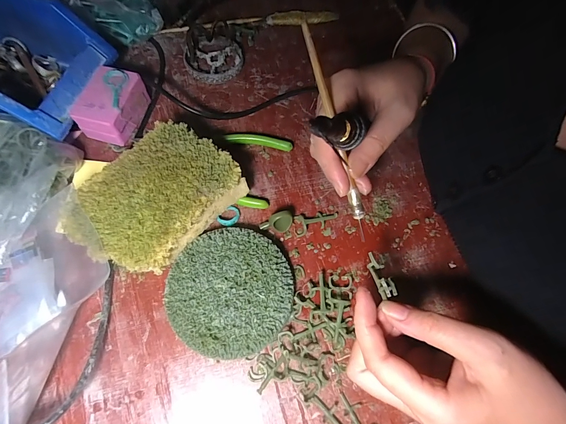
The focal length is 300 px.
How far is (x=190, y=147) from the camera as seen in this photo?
26.6 cm

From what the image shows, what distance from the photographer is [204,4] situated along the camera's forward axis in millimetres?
405

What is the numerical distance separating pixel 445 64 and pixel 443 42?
0.02 meters

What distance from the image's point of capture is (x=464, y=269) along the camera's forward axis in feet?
0.93

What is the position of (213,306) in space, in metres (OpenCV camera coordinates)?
(-0.055, 0.075, 0.239)

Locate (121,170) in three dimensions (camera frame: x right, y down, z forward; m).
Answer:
(-0.136, -0.035, 0.254)

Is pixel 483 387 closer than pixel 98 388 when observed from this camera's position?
Yes

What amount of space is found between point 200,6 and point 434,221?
0.40m

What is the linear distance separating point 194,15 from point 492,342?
0.47 metres

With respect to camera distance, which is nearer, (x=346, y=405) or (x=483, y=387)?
(x=483, y=387)

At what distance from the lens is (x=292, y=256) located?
0.28 meters

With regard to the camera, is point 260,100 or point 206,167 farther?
point 260,100

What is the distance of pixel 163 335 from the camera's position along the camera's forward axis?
0.826ft

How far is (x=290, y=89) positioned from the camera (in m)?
0.36

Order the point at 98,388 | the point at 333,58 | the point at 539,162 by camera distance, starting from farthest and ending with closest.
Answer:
the point at 333,58 → the point at 98,388 → the point at 539,162

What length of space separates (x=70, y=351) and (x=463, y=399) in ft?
0.93

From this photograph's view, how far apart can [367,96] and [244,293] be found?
181mm

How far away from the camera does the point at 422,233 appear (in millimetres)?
297

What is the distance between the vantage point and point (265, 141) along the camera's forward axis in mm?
321

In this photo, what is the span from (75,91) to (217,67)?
15.2 centimetres

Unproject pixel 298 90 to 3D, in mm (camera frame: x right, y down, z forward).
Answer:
(19, -146, 362)

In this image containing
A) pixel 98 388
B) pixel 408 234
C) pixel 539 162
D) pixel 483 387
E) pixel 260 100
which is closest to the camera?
pixel 483 387

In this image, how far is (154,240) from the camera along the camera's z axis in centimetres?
24.0
